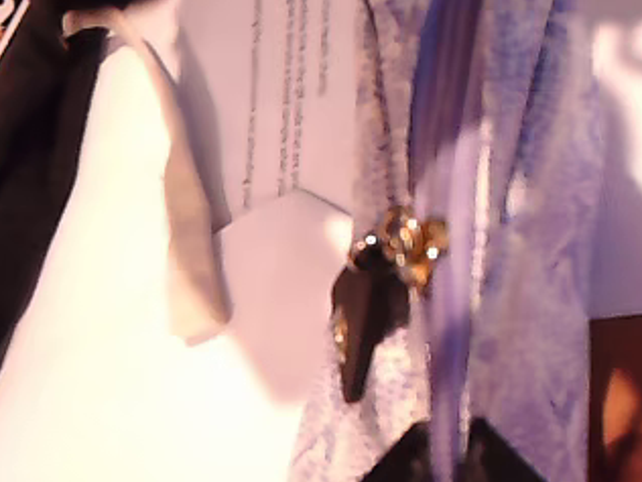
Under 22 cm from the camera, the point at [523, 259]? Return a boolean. True
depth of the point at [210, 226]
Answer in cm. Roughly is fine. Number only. 28
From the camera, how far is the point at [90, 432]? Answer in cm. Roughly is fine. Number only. 28
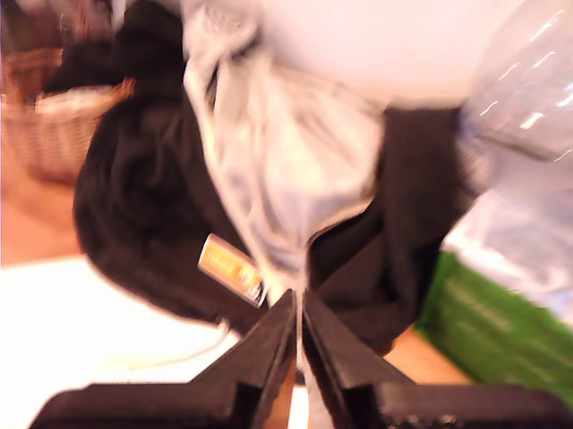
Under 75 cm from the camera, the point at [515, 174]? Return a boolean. True
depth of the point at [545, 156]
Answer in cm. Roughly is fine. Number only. 34
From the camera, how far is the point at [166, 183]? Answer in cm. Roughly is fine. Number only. 49
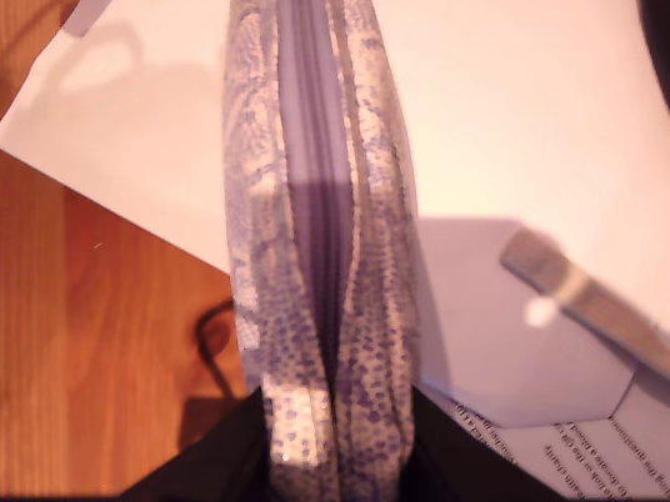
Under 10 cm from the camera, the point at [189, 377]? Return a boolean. False
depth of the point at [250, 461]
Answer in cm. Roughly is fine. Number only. 9
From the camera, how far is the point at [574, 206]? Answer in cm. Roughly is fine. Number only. 23
